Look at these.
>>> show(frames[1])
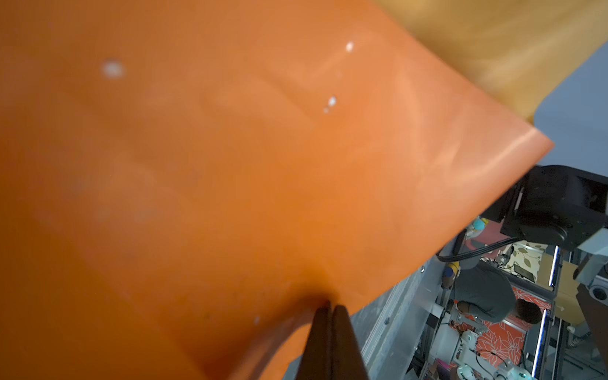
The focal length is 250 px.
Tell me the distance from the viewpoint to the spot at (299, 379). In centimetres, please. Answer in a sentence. I'd say 6.3cm.
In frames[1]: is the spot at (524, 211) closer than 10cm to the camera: No.
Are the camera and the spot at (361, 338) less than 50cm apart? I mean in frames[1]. Yes.
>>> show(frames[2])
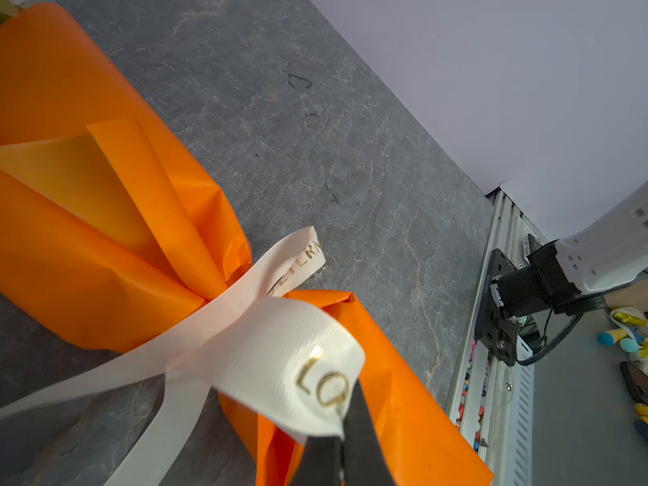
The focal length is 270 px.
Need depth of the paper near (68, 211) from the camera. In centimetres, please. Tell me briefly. Looks like 13.0cm.
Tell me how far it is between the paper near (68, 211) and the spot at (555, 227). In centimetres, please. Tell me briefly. Somewhere around 84.2cm.
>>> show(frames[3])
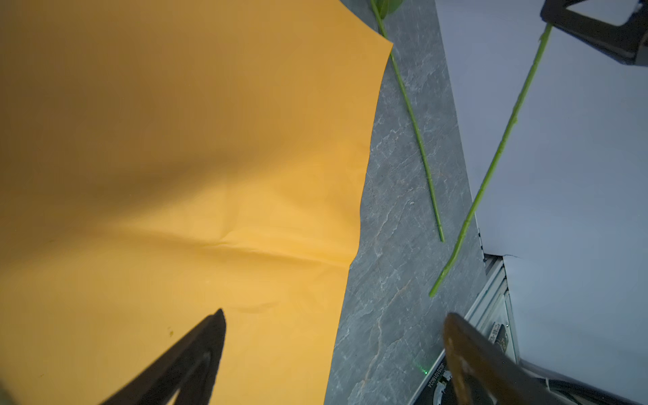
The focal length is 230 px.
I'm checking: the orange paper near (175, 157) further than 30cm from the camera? No.
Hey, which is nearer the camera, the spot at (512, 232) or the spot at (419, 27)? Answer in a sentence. It's the spot at (419, 27).
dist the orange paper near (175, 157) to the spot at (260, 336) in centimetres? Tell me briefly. Around 15.6cm, point to point.
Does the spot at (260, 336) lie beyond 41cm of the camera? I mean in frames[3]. No.
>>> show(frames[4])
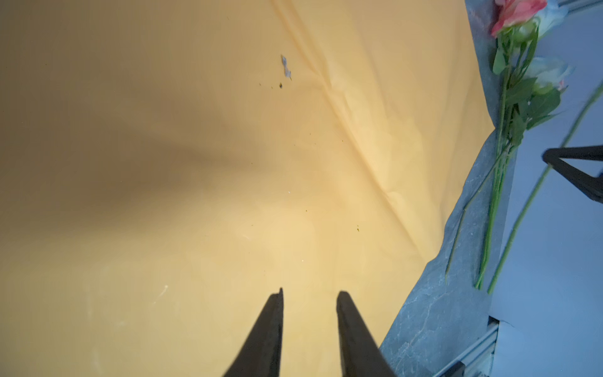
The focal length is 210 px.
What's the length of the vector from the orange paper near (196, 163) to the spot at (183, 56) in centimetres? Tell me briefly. Just about 6.1cm.
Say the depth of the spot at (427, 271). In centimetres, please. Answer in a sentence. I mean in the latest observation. That's 31.7cm.
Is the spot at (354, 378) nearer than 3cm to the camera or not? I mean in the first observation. No.
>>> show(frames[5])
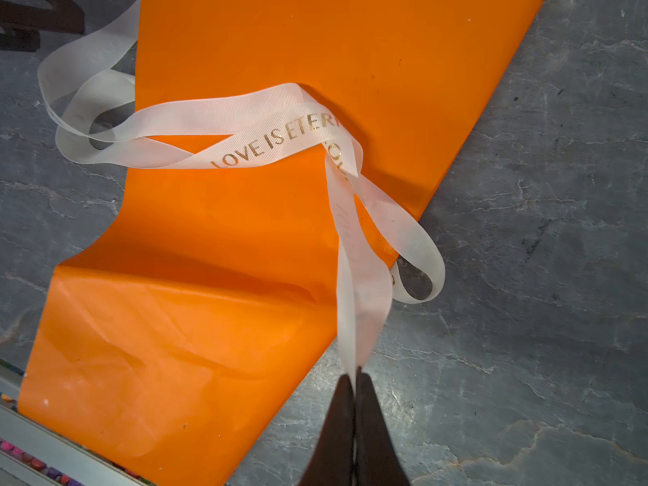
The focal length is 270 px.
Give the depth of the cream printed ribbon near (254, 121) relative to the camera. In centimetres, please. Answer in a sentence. The cream printed ribbon near (254, 121) sits about 18.9cm away.
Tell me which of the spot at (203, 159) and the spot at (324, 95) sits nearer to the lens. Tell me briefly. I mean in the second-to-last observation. Closer: the spot at (203, 159)
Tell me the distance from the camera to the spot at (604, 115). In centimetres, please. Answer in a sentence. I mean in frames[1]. It's about 42.1cm away.
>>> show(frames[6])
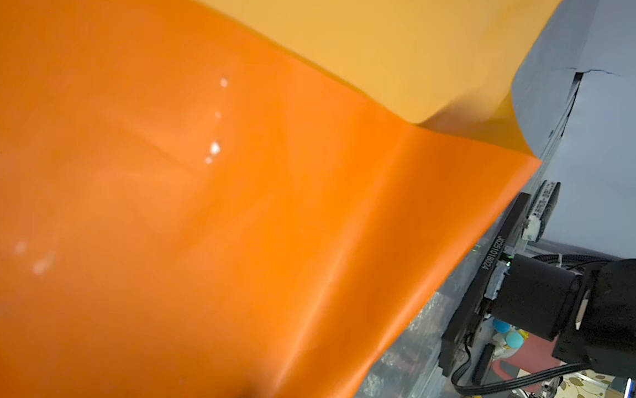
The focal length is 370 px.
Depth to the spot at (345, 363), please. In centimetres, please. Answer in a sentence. I'd estimate 10.9cm.
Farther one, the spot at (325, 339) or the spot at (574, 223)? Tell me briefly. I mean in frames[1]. Farther: the spot at (574, 223)
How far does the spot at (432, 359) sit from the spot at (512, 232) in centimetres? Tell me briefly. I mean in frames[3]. Estimated: 30.6cm.
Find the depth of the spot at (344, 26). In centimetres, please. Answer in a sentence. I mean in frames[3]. It's roughly 26.7cm from the lens.
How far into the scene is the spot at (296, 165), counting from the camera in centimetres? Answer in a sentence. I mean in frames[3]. It's 22.5cm away.
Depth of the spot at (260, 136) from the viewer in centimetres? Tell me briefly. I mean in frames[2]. About 34.0cm.
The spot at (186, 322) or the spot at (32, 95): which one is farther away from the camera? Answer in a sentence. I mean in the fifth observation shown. It would be the spot at (32, 95).
